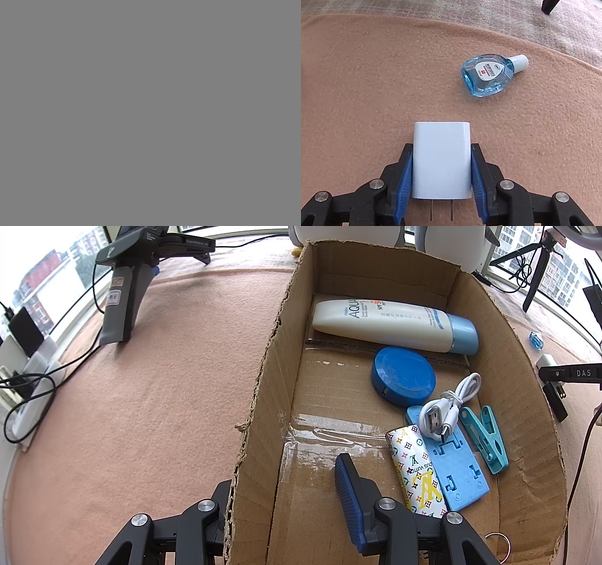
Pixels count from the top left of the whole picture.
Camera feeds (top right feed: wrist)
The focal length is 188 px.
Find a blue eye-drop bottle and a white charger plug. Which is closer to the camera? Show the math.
Blue eye-drop bottle: at (487, 75), depth ≈ 12.6 cm
White charger plug: at (440, 160), depth ≈ 10.4 cm
Depths: 10.4 < 12.6
Closer to the camera: white charger plug
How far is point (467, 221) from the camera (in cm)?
10.8
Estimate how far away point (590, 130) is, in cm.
12.8
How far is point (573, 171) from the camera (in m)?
0.117
